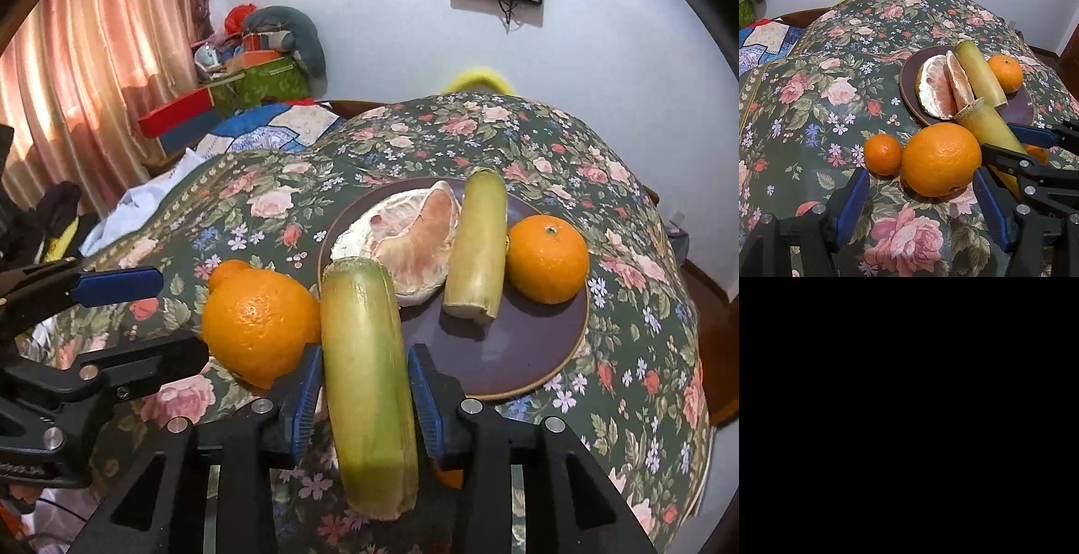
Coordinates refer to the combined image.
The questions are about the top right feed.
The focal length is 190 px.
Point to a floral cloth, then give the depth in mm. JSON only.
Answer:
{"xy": [833, 94], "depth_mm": 215}

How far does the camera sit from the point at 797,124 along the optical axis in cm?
18.6

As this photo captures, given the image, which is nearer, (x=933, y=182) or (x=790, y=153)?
(x=933, y=182)

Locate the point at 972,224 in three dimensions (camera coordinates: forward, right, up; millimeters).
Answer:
(152, 54, -76)

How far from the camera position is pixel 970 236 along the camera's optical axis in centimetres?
14.4

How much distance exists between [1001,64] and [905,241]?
9.62 inches

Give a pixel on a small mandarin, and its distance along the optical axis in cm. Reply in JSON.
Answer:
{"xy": [883, 154], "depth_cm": 15.8}

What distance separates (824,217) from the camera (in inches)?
2.84

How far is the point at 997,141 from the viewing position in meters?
0.15

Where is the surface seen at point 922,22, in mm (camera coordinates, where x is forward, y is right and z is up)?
(437, 32, 298)

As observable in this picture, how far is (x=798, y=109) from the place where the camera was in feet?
0.64

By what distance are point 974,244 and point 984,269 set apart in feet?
0.08

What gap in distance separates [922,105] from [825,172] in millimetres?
122

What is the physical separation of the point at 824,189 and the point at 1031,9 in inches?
80.92

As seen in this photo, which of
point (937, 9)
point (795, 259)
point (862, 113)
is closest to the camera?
point (795, 259)

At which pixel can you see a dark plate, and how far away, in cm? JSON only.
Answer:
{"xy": [1023, 107], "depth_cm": 24.4}

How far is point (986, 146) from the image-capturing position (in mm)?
154

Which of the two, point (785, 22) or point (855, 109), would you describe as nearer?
point (855, 109)

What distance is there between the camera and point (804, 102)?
0.20 metres

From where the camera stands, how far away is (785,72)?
0.24 metres
